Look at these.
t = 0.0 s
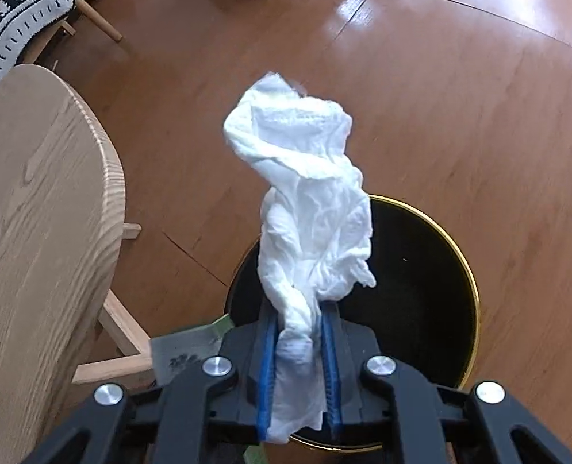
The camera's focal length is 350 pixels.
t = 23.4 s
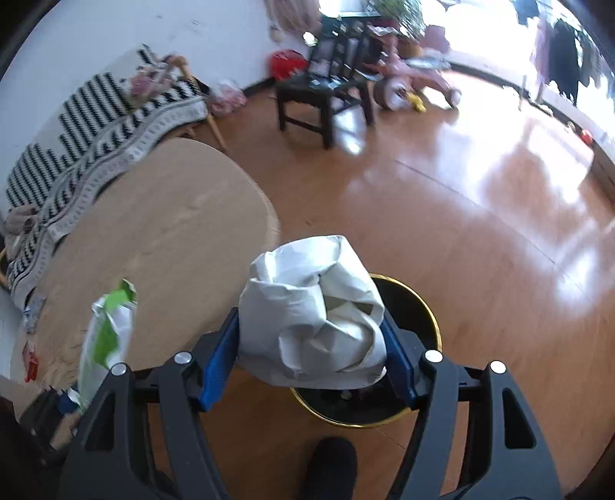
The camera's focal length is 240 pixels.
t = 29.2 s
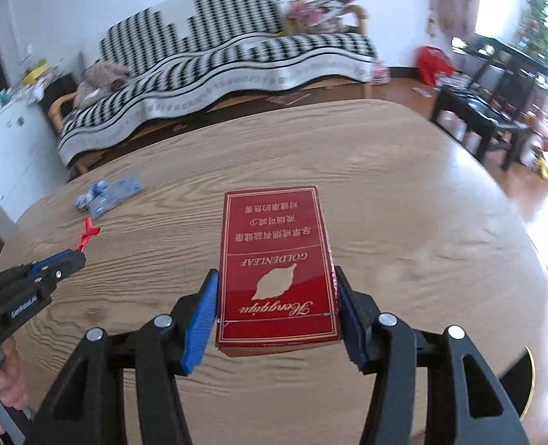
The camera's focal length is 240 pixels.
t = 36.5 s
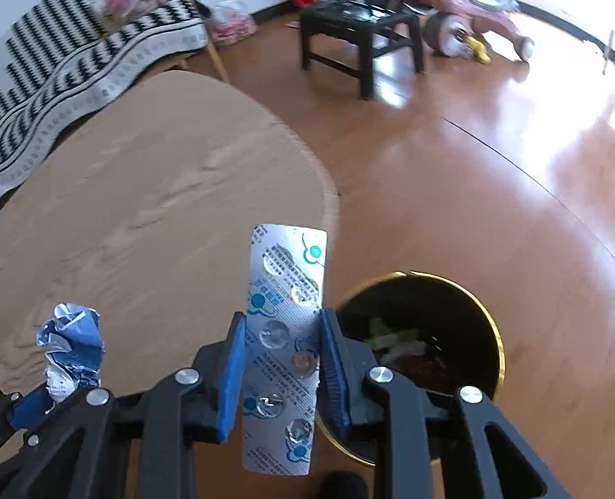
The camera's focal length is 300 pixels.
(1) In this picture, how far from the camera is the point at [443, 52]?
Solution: 1.013 m.
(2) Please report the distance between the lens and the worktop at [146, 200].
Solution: 0.254 m.
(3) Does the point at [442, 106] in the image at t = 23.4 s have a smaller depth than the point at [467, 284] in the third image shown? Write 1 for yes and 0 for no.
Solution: 0
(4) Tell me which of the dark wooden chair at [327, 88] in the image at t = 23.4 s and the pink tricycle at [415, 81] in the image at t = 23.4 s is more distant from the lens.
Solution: The pink tricycle.
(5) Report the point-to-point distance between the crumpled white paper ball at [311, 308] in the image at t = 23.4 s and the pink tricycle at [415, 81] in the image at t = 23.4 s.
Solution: 1.718 m.
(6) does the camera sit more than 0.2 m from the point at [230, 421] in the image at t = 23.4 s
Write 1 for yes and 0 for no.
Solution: 1
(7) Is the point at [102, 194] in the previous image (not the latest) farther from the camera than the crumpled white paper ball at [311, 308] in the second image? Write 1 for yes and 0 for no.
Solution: 1
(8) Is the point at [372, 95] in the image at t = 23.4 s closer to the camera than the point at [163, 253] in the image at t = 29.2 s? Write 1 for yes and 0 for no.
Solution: 0
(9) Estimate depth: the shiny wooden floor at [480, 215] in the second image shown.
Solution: 0.678 m.
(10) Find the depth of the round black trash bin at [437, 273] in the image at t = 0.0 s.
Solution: 0.311 m.
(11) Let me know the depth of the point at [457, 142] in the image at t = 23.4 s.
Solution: 0.929 m.
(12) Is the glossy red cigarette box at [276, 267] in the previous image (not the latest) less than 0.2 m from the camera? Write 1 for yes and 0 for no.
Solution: 1
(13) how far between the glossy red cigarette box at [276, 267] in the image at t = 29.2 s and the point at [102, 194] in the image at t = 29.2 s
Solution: 0.371 m.
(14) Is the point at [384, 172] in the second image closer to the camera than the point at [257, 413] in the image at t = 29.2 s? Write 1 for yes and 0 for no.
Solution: 0
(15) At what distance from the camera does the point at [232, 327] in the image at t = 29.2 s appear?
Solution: 0.096 m.
